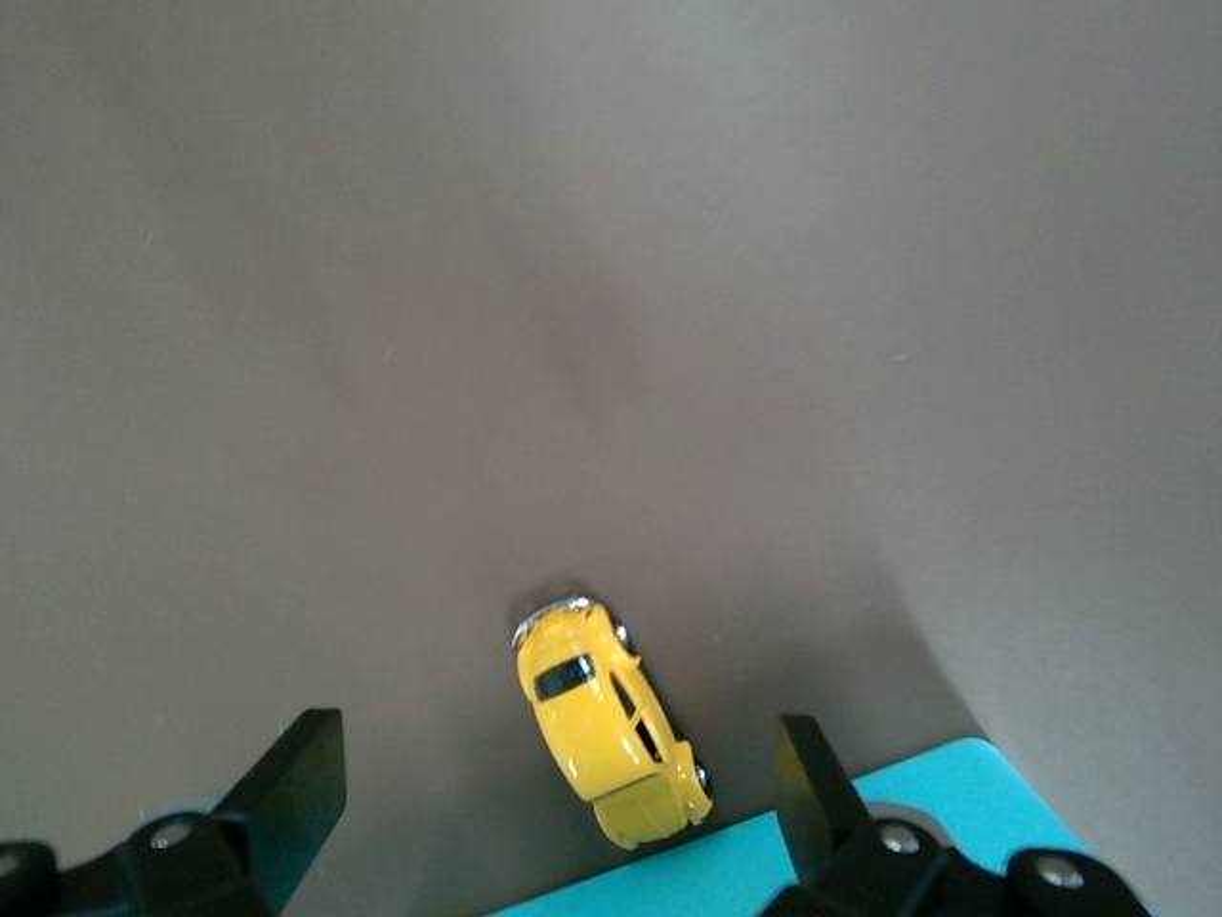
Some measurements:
Measure the width of the car from the image.

~4.7cm.

Whats the length of the car

~10.3cm.

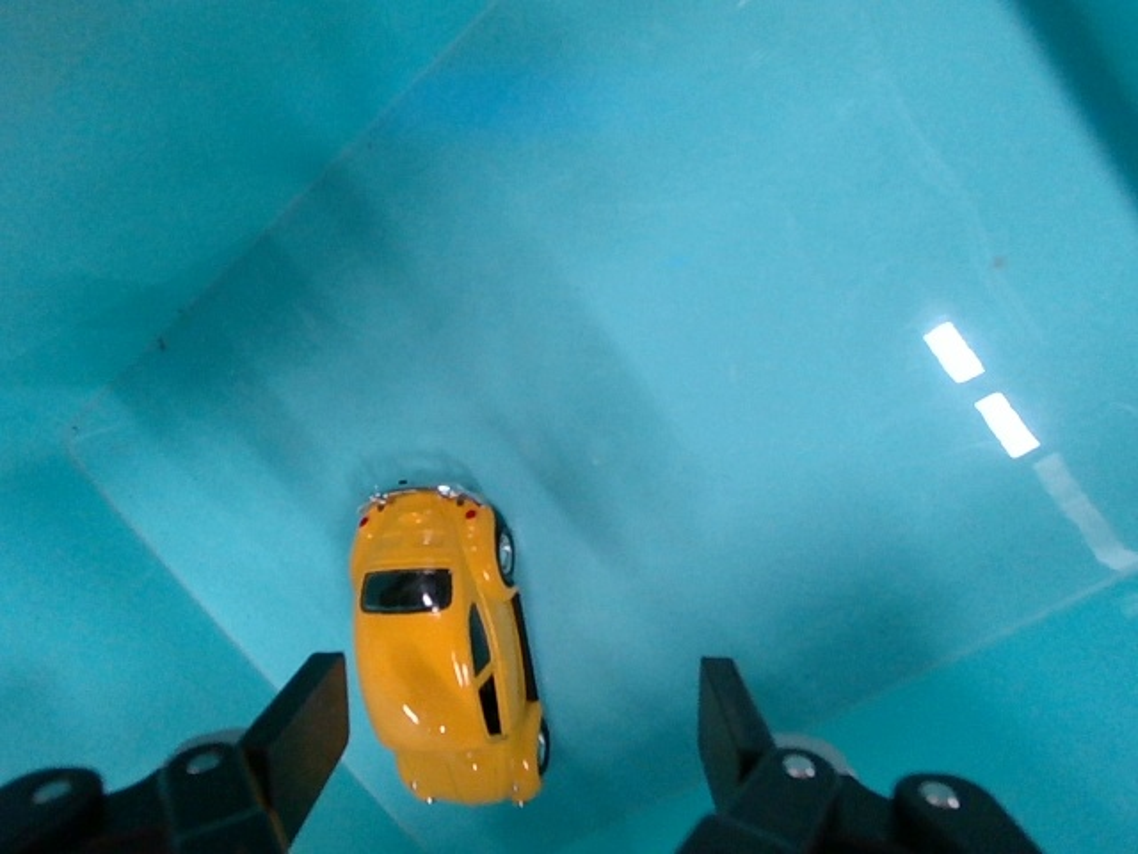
Measure the width of the yellow beetle car from the image.

~5.0cm.

Whats the length of the yellow beetle car

~9.3cm.

